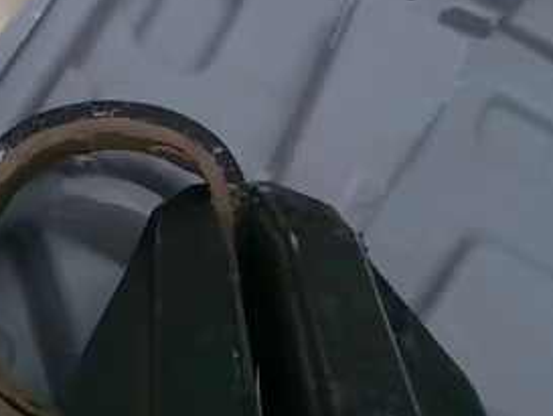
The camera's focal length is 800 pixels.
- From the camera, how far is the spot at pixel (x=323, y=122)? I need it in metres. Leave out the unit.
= 0.122
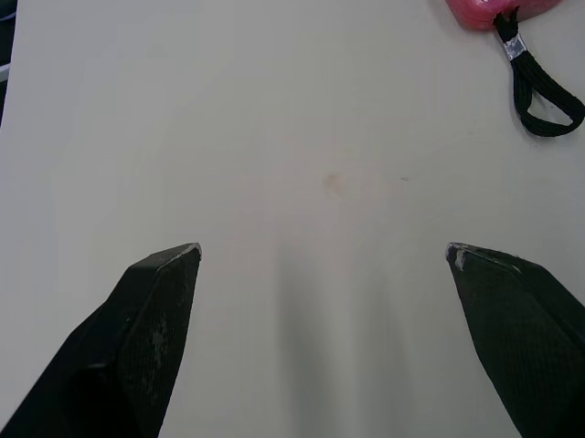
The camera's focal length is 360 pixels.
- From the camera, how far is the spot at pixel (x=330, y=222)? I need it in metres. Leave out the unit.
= 0.159
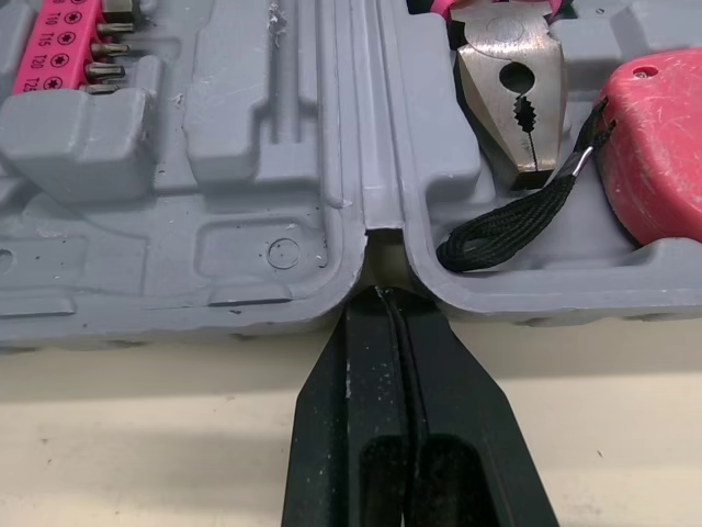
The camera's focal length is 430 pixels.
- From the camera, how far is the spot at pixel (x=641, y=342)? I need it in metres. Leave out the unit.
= 0.094
